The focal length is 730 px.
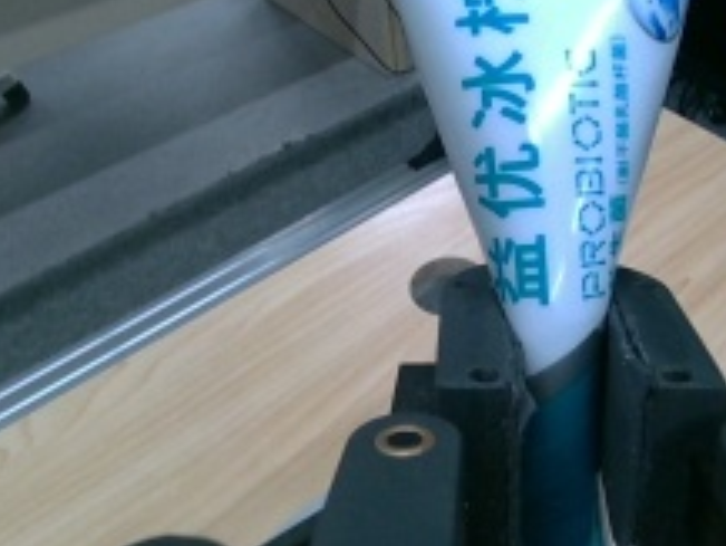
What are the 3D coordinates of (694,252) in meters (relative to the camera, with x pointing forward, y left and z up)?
(0.443, -0.213, 0.013)

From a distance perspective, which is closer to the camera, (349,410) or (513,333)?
(513,333)

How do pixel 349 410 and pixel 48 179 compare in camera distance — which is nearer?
pixel 349 410

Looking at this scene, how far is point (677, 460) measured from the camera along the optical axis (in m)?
0.074

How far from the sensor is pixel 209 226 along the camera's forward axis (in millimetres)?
1463

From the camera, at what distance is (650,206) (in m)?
0.478

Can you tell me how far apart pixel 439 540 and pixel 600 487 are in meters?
0.043

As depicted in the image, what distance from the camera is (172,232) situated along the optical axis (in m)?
1.459

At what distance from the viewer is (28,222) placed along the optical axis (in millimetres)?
1510

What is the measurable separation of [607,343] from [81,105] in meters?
1.856

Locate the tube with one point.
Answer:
(536, 102)

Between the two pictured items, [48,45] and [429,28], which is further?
[48,45]

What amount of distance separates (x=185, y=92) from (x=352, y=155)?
475 mm

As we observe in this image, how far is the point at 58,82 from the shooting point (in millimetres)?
1868

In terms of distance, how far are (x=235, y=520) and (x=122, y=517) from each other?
0.057 meters

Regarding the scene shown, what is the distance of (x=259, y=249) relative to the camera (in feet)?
4.594

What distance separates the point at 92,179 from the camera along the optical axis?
1.582 m

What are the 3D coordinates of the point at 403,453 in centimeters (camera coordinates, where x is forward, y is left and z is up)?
(6.9, -0.4, -1.7)
